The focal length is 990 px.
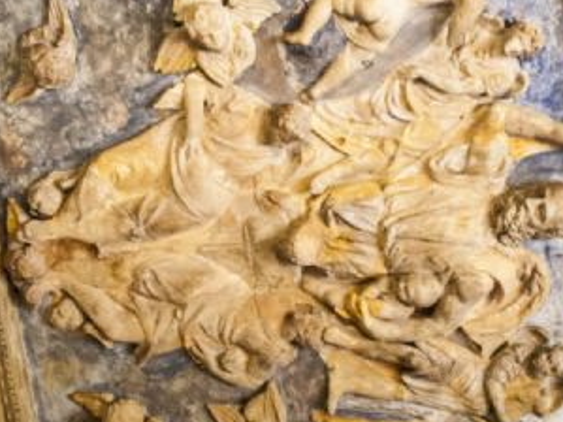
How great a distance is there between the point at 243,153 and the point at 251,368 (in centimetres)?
159

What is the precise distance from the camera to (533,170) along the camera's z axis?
269 inches

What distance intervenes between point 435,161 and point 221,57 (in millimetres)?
1618

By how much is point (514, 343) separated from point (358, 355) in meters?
1.12

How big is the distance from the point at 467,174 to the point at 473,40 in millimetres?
885

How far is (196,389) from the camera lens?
751 cm

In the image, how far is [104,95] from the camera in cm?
718

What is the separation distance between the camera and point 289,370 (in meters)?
7.32

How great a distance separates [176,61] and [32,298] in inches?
80.5

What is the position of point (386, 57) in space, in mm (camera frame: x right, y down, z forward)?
(715, -1036, 6779)

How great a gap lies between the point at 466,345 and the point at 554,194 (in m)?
1.24

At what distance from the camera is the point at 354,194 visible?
6820 millimetres

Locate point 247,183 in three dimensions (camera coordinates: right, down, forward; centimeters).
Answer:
(-24, -19, 703)

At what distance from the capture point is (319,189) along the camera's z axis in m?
6.88

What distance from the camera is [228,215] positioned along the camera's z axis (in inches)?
279

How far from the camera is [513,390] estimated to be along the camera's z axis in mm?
7063

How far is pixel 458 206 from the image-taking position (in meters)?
6.73

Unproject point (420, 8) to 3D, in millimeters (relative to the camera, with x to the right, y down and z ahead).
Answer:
(925, -1338, 6653)
